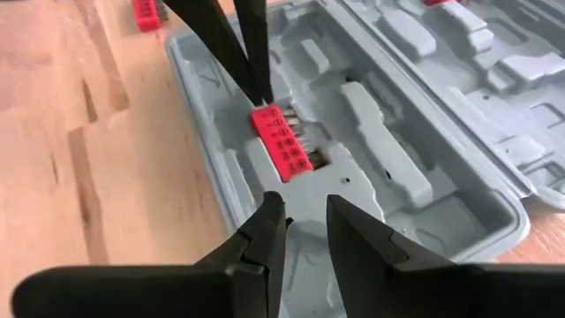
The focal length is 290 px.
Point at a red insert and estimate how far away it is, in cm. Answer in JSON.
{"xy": [287, 154], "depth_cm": 15.1}
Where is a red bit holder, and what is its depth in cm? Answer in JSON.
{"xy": [150, 14], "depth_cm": 24.4}
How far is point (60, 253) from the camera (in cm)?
14.6
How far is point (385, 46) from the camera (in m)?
0.18
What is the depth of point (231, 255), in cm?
6.1
